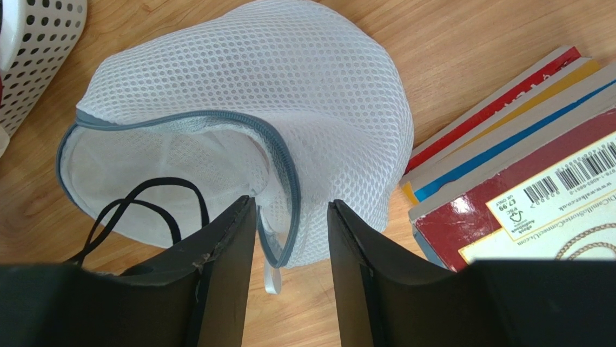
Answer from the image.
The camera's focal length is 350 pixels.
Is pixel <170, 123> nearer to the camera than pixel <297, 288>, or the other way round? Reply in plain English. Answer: Looking at pixel <297, 288> and pixel <170, 123>, the camera sits closer to pixel <170, 123>.
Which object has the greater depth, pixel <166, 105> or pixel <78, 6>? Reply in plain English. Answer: Of pixel <166, 105> and pixel <78, 6>, the more distant from the viewpoint is pixel <78, 6>.
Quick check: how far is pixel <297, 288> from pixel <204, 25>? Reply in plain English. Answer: In the real scene, pixel <297, 288> and pixel <204, 25> are separated by 23.3 cm, point to point.
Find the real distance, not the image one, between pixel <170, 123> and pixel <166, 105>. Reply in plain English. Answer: Measured point to point, pixel <170, 123> and pixel <166, 105> are 2.6 cm apart.
